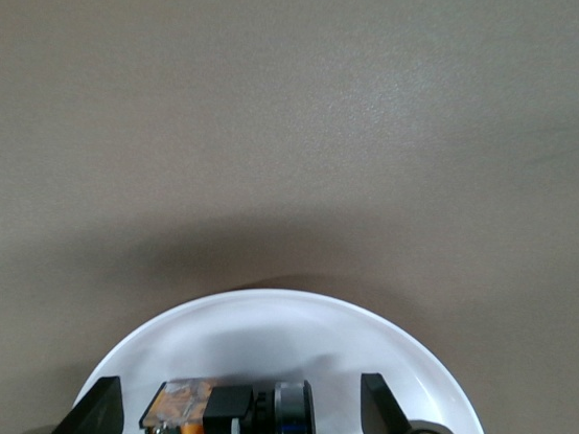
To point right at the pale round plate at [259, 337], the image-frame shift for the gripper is up.
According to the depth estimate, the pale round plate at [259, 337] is 18 cm from the camera.
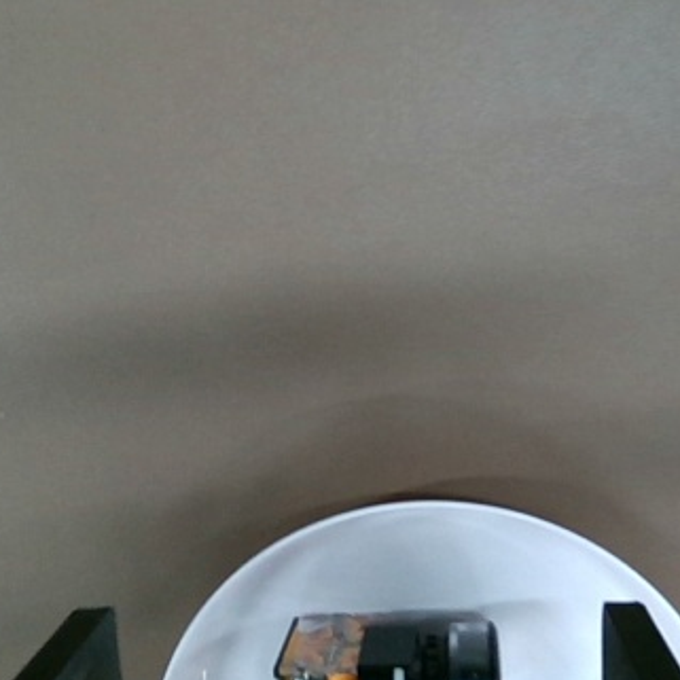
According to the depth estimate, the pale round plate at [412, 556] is 26 cm from the camera.
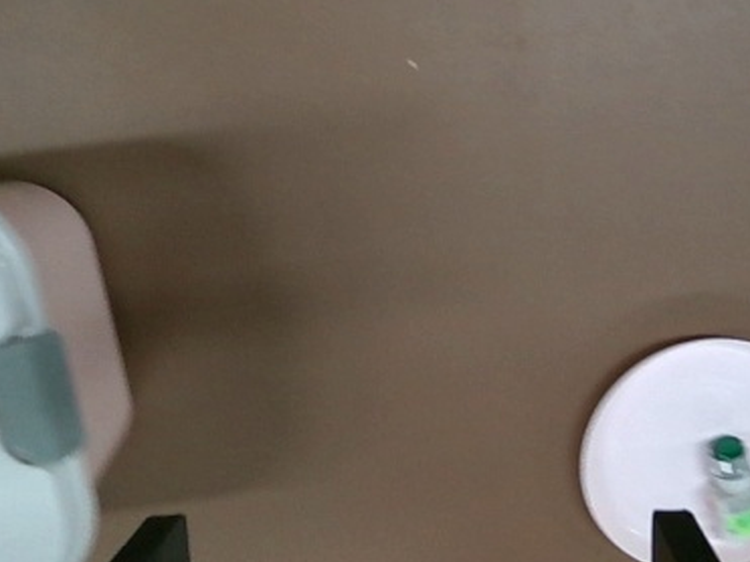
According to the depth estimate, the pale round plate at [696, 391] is 56 cm from the camera.
